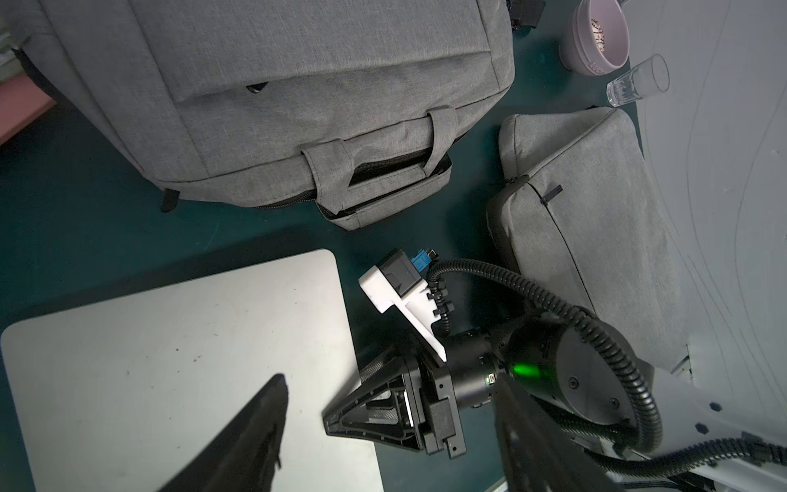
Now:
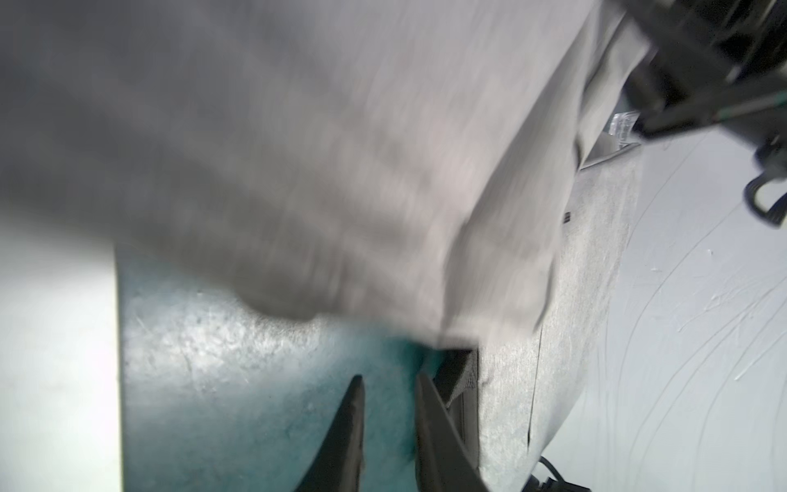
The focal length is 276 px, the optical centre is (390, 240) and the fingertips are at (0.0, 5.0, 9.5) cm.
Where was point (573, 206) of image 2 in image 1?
[563, 178]
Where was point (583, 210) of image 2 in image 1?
[575, 177]
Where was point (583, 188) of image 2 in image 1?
[568, 164]
